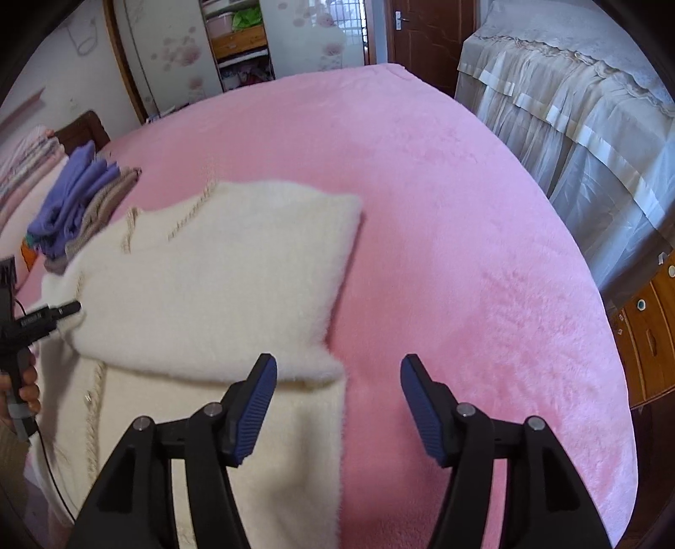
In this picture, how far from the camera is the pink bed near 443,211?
0.255 m.

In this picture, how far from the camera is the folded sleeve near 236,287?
0.223 m.

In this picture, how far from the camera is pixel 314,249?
0.227 m.

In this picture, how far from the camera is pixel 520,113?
0.660 m.

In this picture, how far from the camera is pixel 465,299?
0.198 m.

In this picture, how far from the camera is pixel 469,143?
0.337 m.

